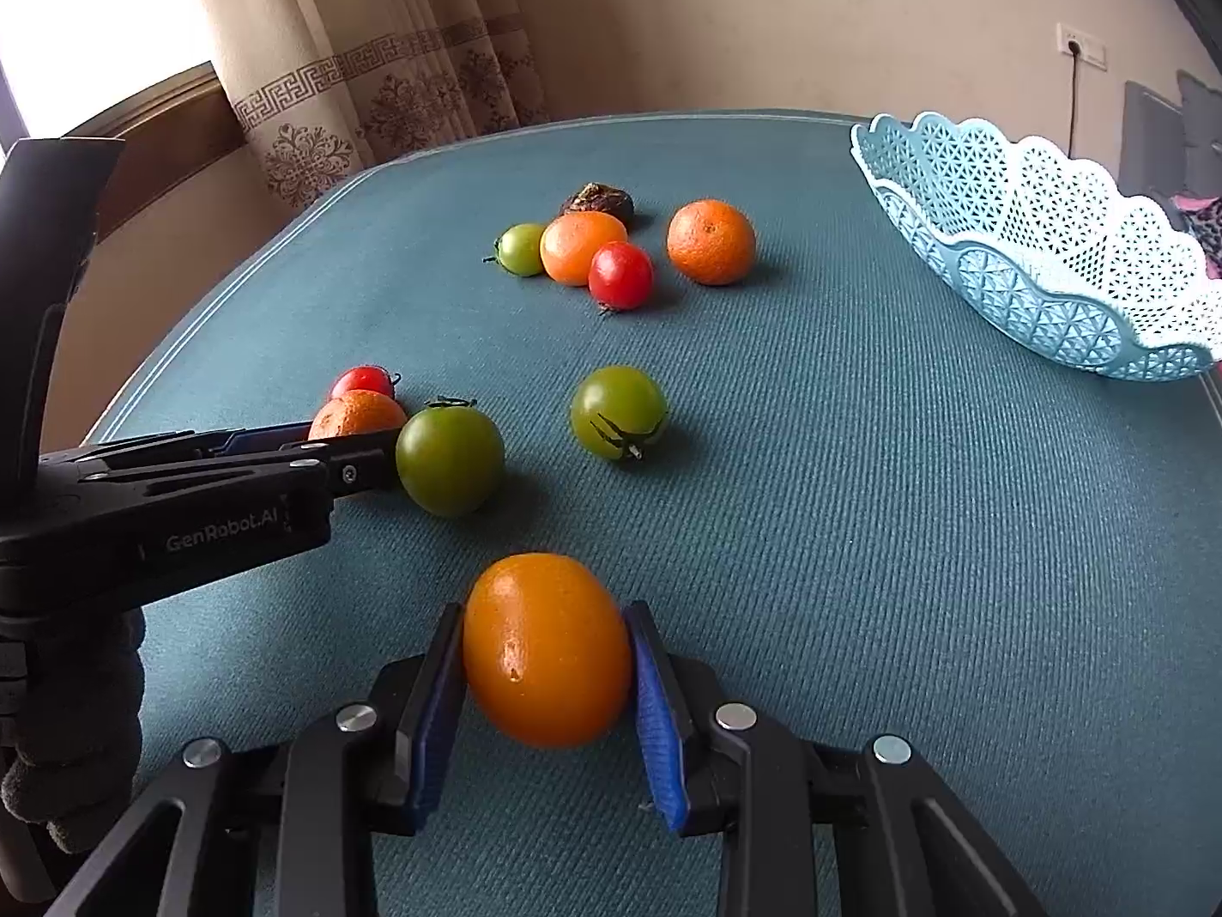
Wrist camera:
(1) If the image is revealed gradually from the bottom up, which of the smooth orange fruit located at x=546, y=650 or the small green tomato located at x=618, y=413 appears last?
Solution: the small green tomato
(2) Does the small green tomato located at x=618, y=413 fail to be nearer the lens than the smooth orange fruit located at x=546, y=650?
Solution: yes
